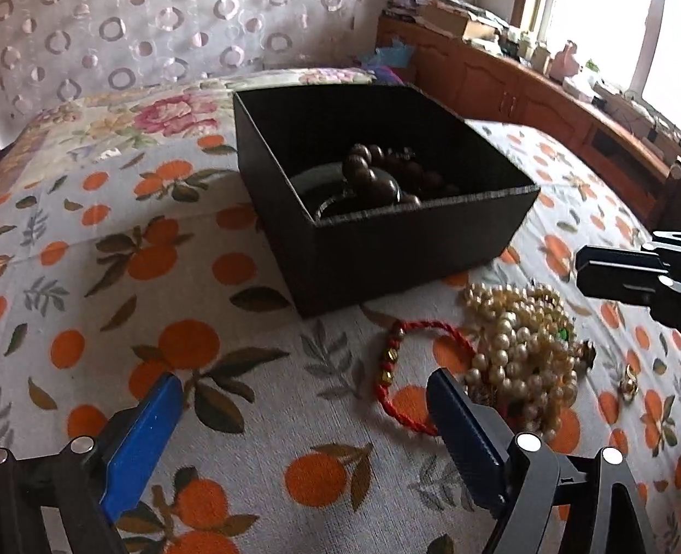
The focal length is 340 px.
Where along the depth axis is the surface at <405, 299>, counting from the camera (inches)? 6.4 inches
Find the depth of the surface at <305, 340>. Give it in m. 0.140 meters
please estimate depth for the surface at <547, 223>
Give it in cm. 22.9 centimeters
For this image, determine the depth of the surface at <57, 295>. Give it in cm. 13.0 centimeters
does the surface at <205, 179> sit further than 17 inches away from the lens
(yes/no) no
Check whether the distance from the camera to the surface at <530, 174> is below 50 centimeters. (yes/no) yes
